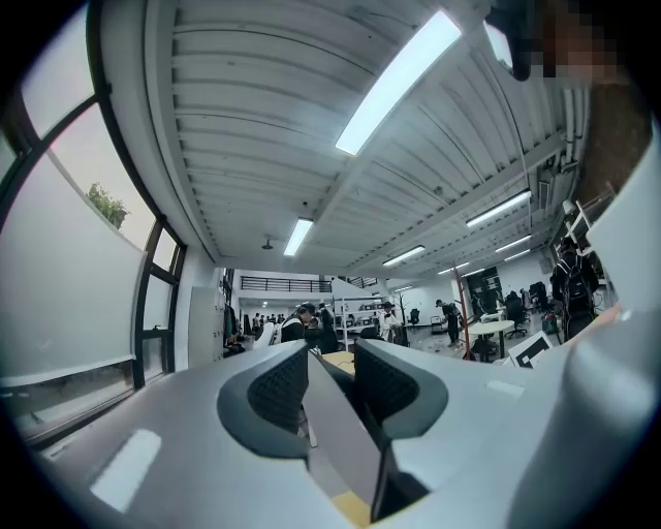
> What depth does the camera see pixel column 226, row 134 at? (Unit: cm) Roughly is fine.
Depth: 104 centimeters.
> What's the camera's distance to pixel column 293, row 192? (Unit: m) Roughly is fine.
Its depth is about 1.90 meters.
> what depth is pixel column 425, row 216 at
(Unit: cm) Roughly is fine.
The camera is 255 centimeters from pixel column 425, row 216.
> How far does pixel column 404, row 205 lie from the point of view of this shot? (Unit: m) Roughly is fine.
Roughly 2.26 meters.
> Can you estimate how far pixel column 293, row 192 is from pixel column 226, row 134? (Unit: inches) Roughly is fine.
Around 40 inches.
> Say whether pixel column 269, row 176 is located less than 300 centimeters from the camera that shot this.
yes
